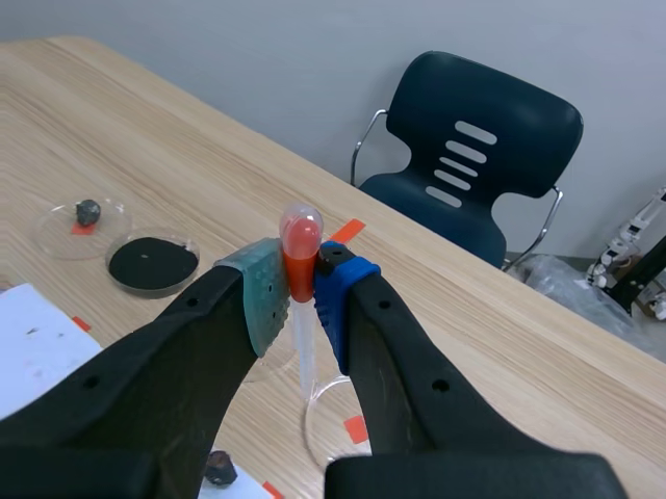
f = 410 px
[request] What's the distance to the surface at (341, 285) from the camera position?
[reply] Estimated at 9.3 centimeters.
[request] For this image, determine the depth of the surface at (622, 377).
[reply] 45.3 centimeters or so.
[request] Am I right that the surface at (628, 81) is closer to the camera than the surface at (425, 376), or not?
[reply] No
